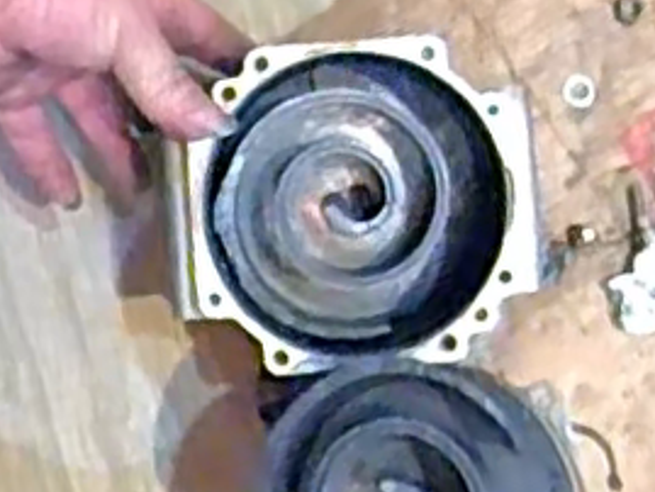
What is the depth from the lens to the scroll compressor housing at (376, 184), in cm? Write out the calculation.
Edges: (167, 205), (539, 205)
Physical size parallel to the image plane ≈ 14.9 cm
Size in the image = 539 - 167 = 372 px
Focal length ≈ 1360 px
Depth = focal length × physical size / size in the image = 1360 × 14.9 / 372 = 54.5 cm
